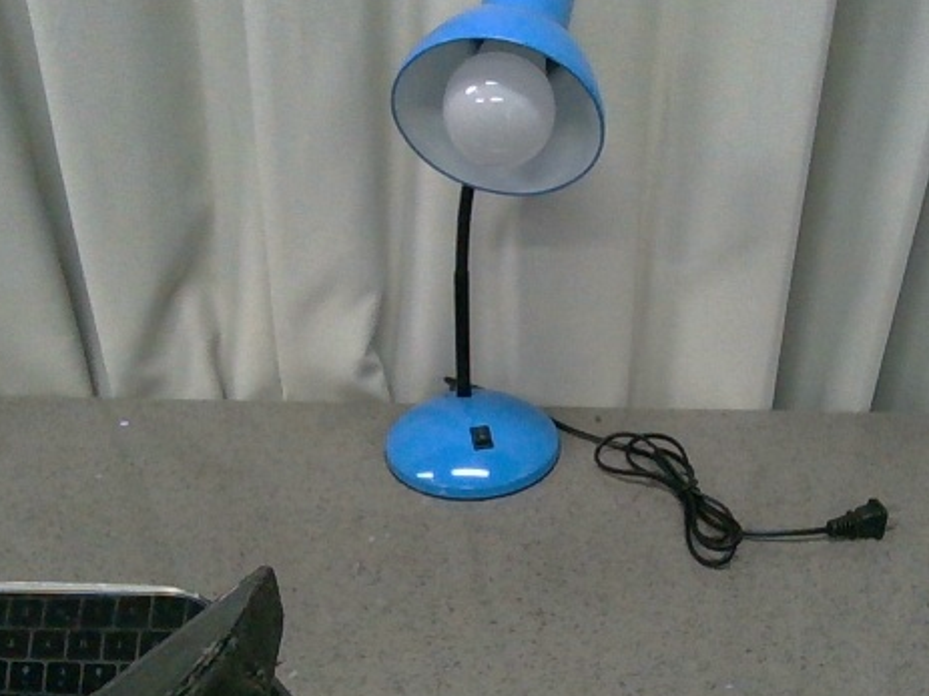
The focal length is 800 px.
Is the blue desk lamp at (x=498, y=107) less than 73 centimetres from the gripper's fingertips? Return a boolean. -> true
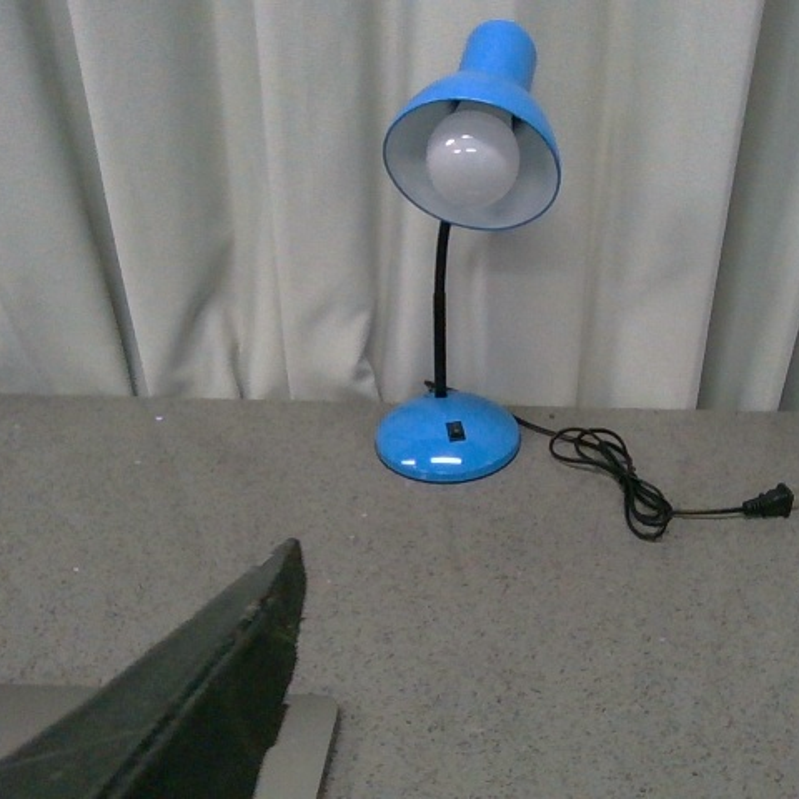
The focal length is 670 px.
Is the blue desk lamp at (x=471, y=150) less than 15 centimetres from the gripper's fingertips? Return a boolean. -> false
